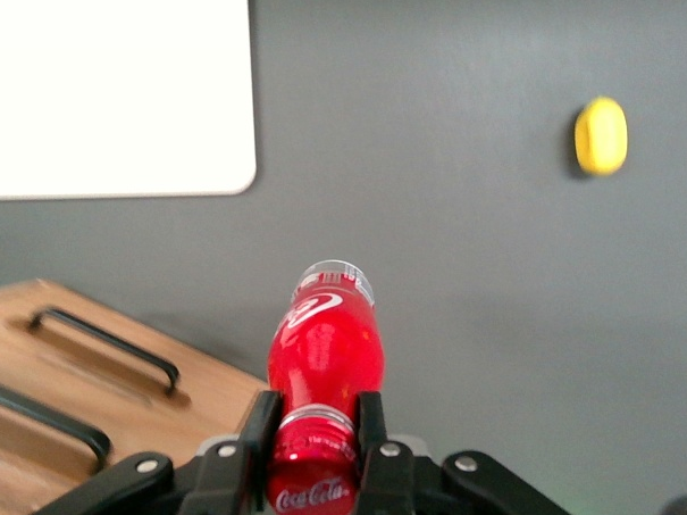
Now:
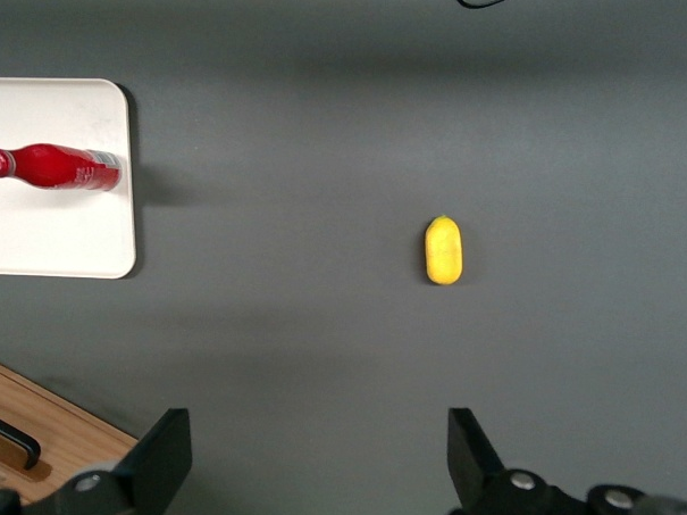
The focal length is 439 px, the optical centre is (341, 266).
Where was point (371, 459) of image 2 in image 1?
[513, 378]
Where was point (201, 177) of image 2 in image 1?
[329, 72]
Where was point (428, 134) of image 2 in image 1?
[576, 13]
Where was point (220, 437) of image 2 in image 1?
hidden
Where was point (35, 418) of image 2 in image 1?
[153, 351]
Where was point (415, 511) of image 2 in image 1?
[558, 431]
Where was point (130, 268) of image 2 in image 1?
[251, 181]
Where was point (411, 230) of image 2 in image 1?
[557, 120]
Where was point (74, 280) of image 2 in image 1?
[182, 197]
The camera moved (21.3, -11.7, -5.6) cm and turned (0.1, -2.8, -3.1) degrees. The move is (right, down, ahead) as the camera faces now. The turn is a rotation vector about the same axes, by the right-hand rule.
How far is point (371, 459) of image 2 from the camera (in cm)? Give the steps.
Same point in image 1: (513, 378)
Lens distortion: small
Without the rotation = (513, 378) rotated by (-0.1, 2.8, 3.1) degrees = (532, 391)
Shift in x = 532 - 371 = 161 px
Pixels from centre = 532 - 341 = 191 px
Depth = (focal length · move right - pixels from centre · move ahead) / shift = (439 · 21.3 - 191 · (-5.6)) / 161 = (9350.7 - (-1069.6)) / 161 = 10420.3 / 161 = 64.7 cm
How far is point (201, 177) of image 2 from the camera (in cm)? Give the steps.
Same point in image 1: (329, 72)
Lens distortion: small
Without the rotation = (329, 72) rotated by (-0.1, 2.8, 3.1) degrees = (361, 73)
Shift in x = 361 - 201 = 160 px
Pixels from centre = 361 - 341 = 20 px
Depth = (focal length · move right - pixels from centre · move ahead) / shift = (439 · 21.3 - 20 · (-5.6)) / 160 = (9350.7 - (-112)) / 160 = 9462.7 / 160 = 59.1 cm
